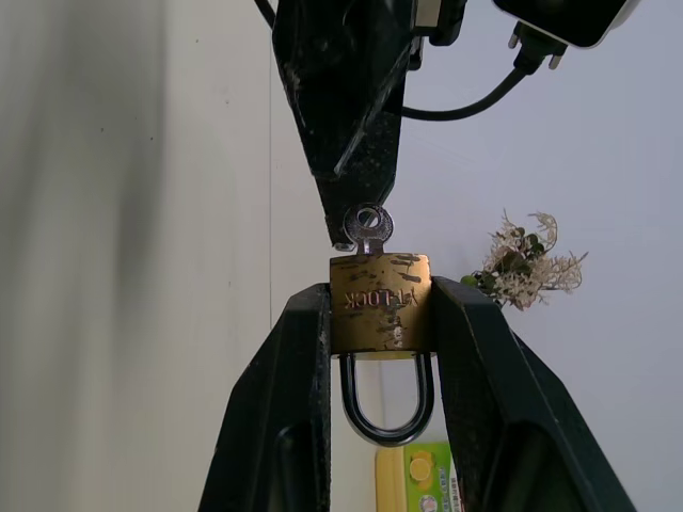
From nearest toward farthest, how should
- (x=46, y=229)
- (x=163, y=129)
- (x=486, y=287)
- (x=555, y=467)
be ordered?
(x=555, y=467) < (x=46, y=229) < (x=163, y=129) < (x=486, y=287)

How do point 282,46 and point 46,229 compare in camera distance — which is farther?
point 46,229

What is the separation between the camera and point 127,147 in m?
0.187

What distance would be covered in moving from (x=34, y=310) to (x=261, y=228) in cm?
19.7

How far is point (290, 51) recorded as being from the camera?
87 millimetres

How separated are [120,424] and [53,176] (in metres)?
0.094

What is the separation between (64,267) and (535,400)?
150 millimetres

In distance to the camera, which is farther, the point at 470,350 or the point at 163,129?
the point at 163,129

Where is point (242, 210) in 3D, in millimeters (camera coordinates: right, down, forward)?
(-66, -30, 293)

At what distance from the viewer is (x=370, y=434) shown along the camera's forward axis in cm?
9.7

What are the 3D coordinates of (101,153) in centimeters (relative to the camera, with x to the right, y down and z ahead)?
(-9.6, -4.1, 17.0)

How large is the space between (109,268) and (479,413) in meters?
0.151

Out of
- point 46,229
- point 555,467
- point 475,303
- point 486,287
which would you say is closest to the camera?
point 555,467

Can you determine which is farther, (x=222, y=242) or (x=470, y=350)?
(x=222, y=242)

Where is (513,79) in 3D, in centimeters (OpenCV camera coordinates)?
(6.9, -6.8, 16.4)

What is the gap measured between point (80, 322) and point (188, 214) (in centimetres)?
9.2

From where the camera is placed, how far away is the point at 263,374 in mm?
70

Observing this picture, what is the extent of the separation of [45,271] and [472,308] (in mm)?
135

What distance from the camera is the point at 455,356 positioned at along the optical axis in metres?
0.079

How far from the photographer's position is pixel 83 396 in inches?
5.73

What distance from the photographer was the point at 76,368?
0.473ft

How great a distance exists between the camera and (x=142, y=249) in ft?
0.613

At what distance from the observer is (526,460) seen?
61 mm
